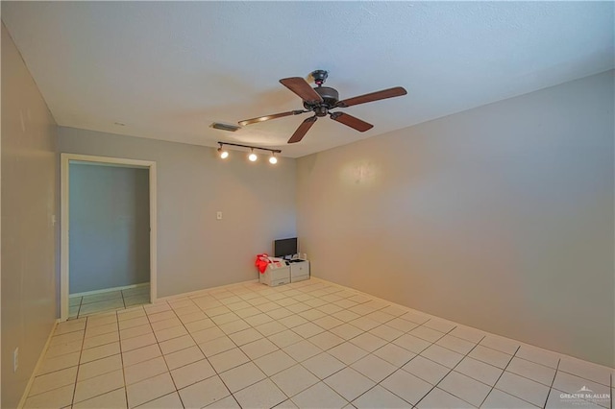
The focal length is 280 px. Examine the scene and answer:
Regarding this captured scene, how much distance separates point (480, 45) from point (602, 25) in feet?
2.09

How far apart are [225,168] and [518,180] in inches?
157

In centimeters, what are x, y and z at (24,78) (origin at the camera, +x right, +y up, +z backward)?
(-204, 91, -200)

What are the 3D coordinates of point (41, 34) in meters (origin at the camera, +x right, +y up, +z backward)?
(-1.59, 1.02, -1.65)

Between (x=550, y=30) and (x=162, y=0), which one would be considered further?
(x=550, y=30)

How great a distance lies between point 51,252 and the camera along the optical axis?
299 cm

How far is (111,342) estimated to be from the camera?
2824 mm

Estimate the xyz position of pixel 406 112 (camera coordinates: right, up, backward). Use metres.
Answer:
(1.09, 1.01, -3.04)

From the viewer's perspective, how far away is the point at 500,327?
2.78 metres

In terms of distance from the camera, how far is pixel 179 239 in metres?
4.22

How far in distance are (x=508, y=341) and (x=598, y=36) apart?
2.58 metres

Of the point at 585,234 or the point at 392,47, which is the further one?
the point at 585,234

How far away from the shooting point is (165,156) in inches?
162

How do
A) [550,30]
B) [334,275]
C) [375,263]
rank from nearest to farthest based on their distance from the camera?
1. [550,30]
2. [375,263]
3. [334,275]

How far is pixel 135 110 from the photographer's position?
2910 millimetres

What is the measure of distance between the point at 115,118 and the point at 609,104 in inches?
184

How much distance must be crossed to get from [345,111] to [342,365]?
2430 millimetres

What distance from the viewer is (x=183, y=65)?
202 cm

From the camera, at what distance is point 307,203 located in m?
5.27

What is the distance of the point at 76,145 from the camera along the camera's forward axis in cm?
351

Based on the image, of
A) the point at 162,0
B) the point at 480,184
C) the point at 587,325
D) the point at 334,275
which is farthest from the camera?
the point at 334,275

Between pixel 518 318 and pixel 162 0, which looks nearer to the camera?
pixel 162 0

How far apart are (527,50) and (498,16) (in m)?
0.54
